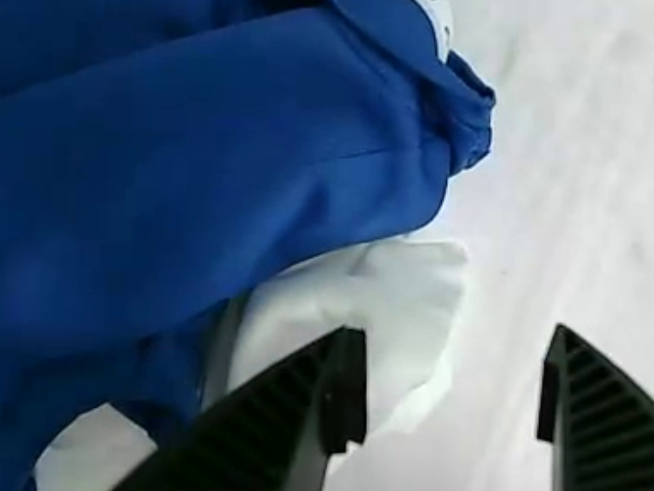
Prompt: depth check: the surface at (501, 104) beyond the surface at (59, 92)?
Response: Yes

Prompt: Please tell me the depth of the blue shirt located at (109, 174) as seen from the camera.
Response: 202 millimetres

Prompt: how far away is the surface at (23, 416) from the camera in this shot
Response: 209 millimetres

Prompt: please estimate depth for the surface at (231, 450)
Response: 103 millimetres

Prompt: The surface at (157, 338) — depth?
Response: 210 millimetres

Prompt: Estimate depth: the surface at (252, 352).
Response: 209 millimetres

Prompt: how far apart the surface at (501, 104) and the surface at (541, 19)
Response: 28 millimetres

